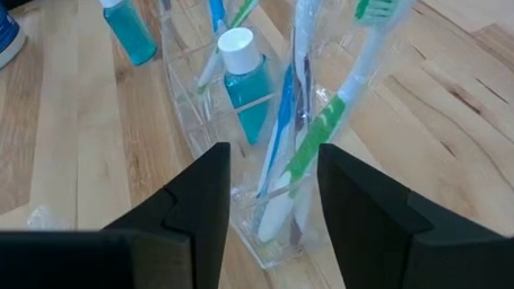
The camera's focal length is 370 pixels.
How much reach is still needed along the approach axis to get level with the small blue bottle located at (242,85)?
About 12.9 centimeters.
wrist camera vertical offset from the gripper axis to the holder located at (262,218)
9.0 centimeters down relative to the gripper axis.
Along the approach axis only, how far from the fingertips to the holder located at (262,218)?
About 8.3 centimeters along the axis.
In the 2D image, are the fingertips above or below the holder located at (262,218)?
In the 2D image, the fingertips are above the holder located at (262,218).
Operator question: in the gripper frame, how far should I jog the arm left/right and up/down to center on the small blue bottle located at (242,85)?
It's 0.8 centimeters left and 2.2 centimeters down in the gripper's frame.
